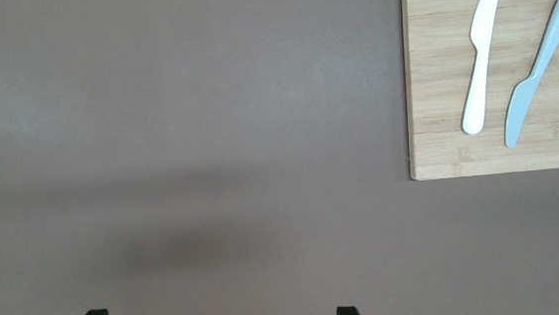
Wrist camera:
In this picture, how far from the camera is the board @ (441, 82)?
A: 44 centimeters
B: 297 centimeters
C: 157 centimeters
D: 83 centimeters
-> A: 44 centimeters
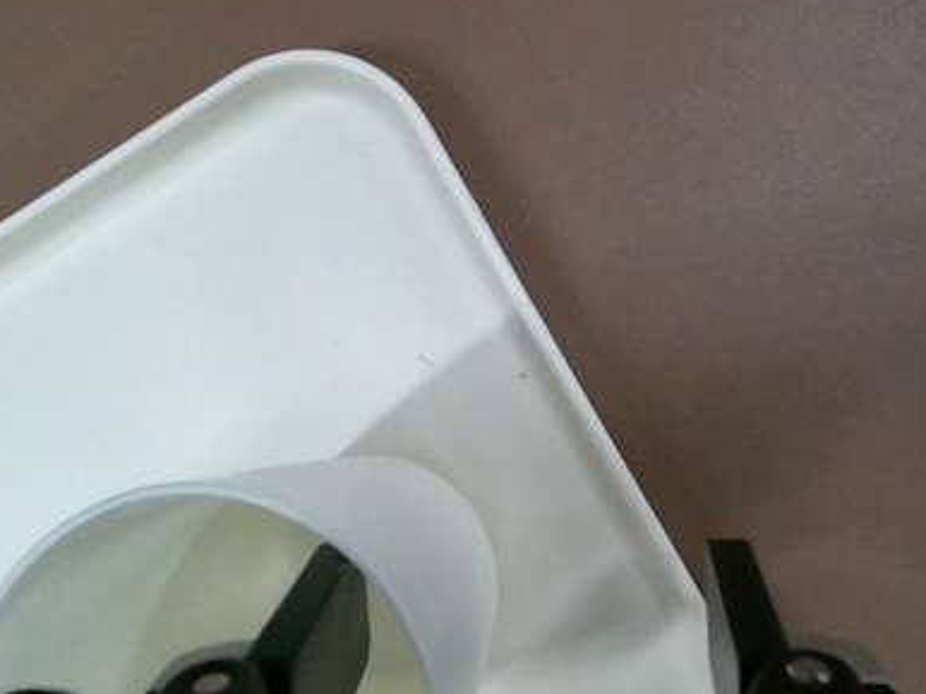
In this picture, how far from the camera is the cream bear-printed tray @ (181, 310)?
A: 22 centimeters
B: 11 centimeters
-> A: 22 centimeters
